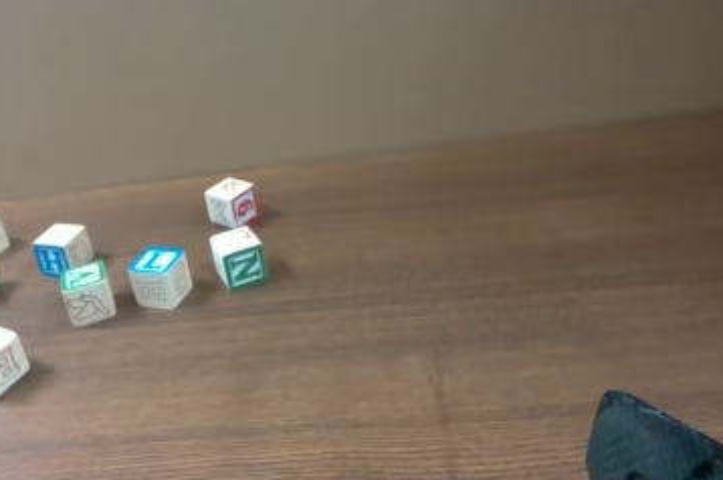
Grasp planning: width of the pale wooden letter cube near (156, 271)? 0.039m
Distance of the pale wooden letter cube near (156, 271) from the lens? 0.437m
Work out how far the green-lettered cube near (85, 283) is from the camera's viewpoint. 0.439m
